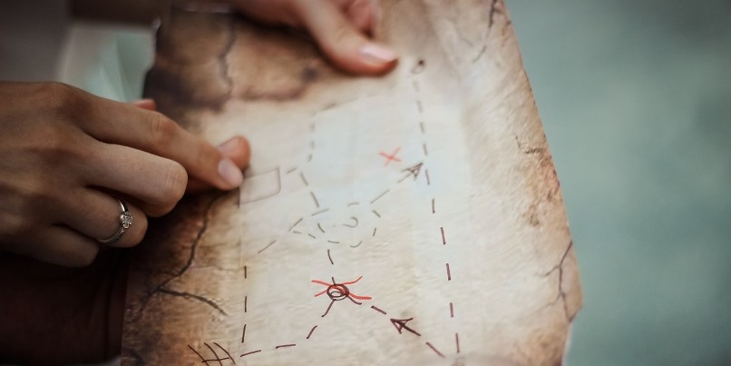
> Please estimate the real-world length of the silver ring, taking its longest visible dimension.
0.02 meters.
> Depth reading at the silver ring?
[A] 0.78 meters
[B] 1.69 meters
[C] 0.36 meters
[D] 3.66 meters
[C]
